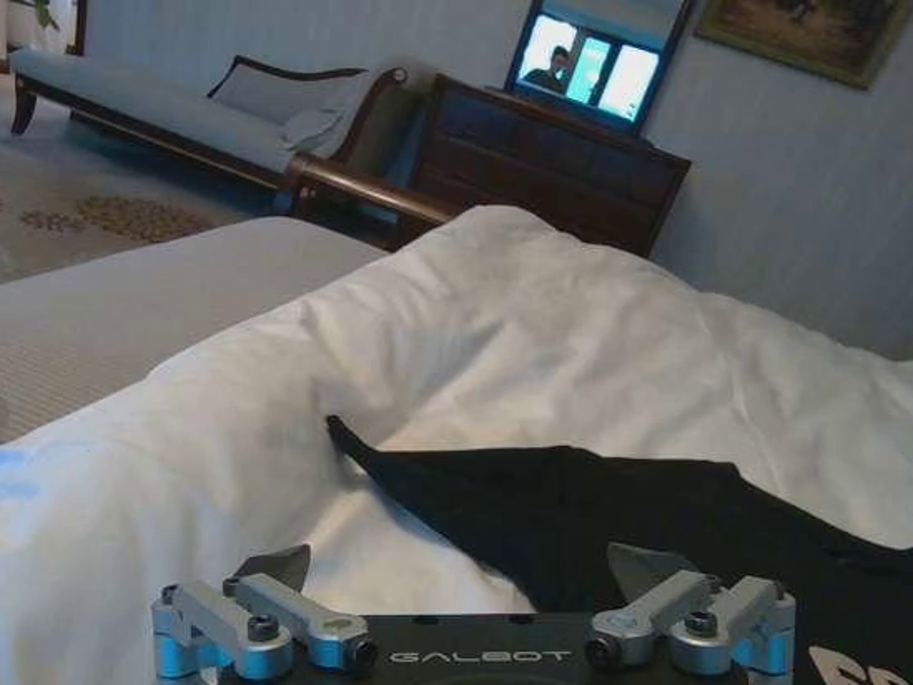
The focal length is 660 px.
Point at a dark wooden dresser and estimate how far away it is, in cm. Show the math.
Position in the image: (494, 148)
Endpoints: (424, 133), (672, 202)
Size in the image = sqrt((672 - 424)^2 + (202 - 133)^2) = 257 px
Physical size ≈ 112.6 cm
Depth = focal length * physical size / size in the image = 660 * 112.6 / 257 = 289.2 cm
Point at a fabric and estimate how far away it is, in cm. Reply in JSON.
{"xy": [498, 333], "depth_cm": 70.0}
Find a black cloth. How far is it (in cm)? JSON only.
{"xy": [539, 514], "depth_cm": 42.7}
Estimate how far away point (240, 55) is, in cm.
345.8
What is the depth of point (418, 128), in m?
3.094
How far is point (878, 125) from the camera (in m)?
2.941
